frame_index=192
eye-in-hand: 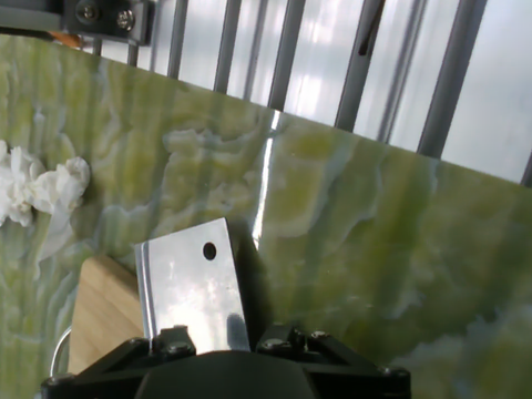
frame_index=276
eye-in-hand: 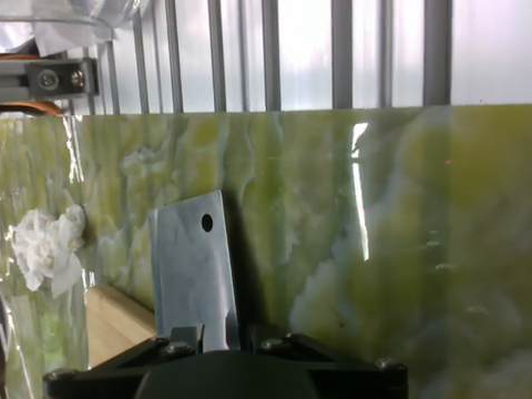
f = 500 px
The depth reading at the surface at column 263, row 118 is 24 cm.
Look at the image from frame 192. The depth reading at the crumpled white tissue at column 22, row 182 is 39 cm.
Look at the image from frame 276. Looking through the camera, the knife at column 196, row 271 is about 28 cm away.
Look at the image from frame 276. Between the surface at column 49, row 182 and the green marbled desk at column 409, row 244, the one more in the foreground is the green marbled desk at column 409, row 244.
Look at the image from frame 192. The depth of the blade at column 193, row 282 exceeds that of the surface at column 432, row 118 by 7 cm.
